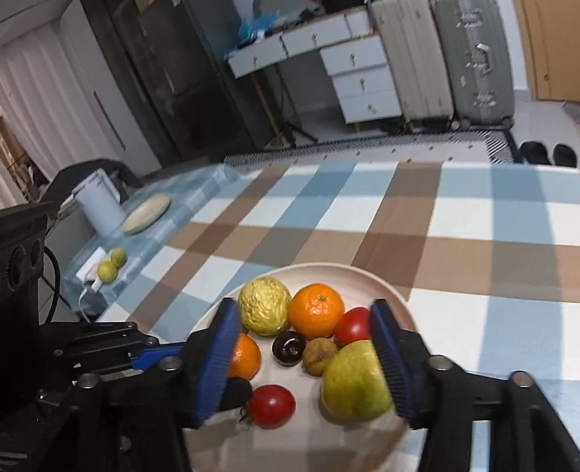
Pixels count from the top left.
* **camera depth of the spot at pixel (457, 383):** 6 cm.
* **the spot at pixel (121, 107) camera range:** 247 cm.
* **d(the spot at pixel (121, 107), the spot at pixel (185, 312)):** 306 cm.
